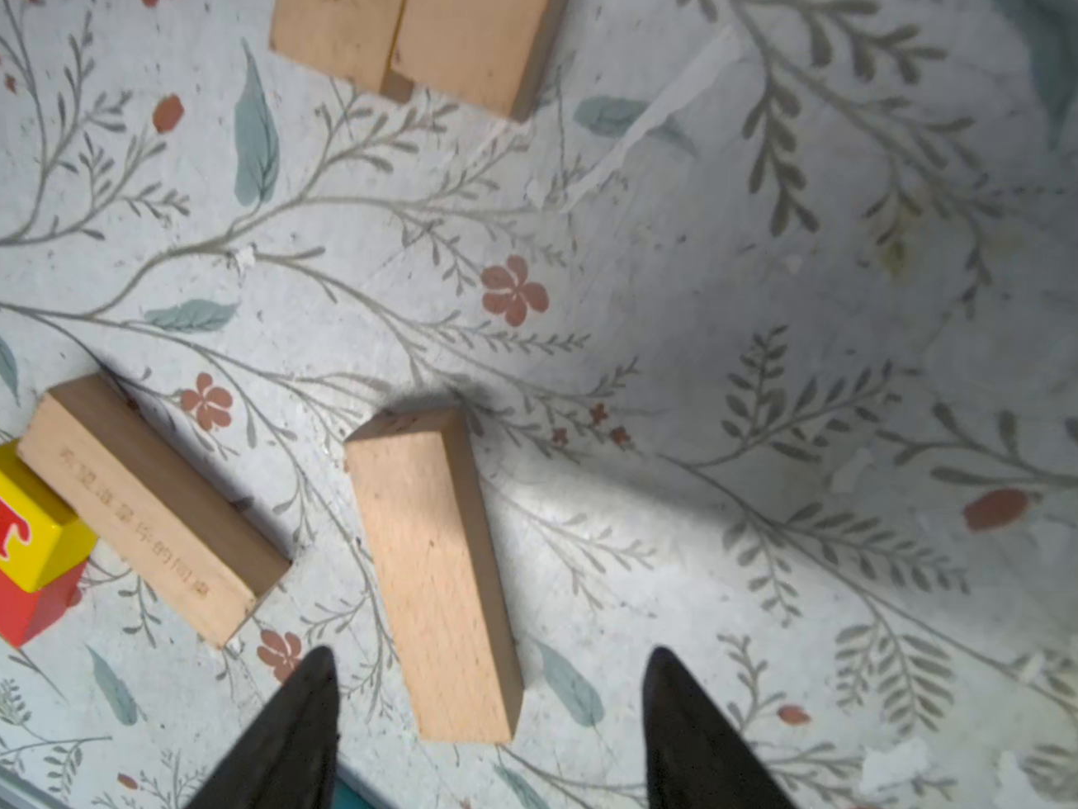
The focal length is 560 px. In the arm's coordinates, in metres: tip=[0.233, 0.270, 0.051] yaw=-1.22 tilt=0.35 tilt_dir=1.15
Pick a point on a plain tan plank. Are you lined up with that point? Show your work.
Plain tan plank: at (153, 508)
Going straight down, the gripper lands at: (531, 542)
Offset right in the picture ≈ -0.096 m
Offset up in the picture ≈ 0.003 m
Picture right, in the arm's axes = (cos(yaw), sin(yaw)) = (cos(-1.22), sin(-1.22)) = (0.344, -0.939)
Picture up, in the arm's axes = (-sin(yaw), cos(yaw)) = (0.939, 0.344)
Move = offset right × picture right + offset up × picture up = -0.096 × (0.344, -0.939) + 0.003 × (0.939, 0.344) = (-0.030, 0.091) m
New position = tip + move = (0.233, 0.270) + (-0.030, 0.091) = (0.203, 0.361) m
Length of the move = √((-0.030)² + 0.091²) = 0.096 m
Lined up (within 0.02 m)? 0.096 ≥ 0.02, so no
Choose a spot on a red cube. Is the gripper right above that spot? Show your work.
Red cube: at (16, 612)
Going straight down, the gripper lands at: (531, 542)
Offset right in the picture ≈ -0.152 m
Offset up in the picture ≈ -0.035 m
Picture right, in the arm's axes = (cos(yaw), sin(yaw)) = (cos(-1.22), sin(-1.22)) = (0.344, -0.939)
Picture up, in the arm's axes = (-sin(yaw), cos(yaw)) = (0.939, 0.344)
Move = offset right × picture right + offset up × picture up = -0.152 × (0.344, -0.939) + (-0.035) × (0.939, 0.344) = (-0.085, 0.131) m
New position = tip + move = (0.233, 0.270) + (-0.085, 0.131) = (0.148, 0.401) m
Length of the move = √((-0.085)² + 0.131²) = 0.156 m
Lined up (within 0.02 m)? 0.156 ≥ 0.02, so no
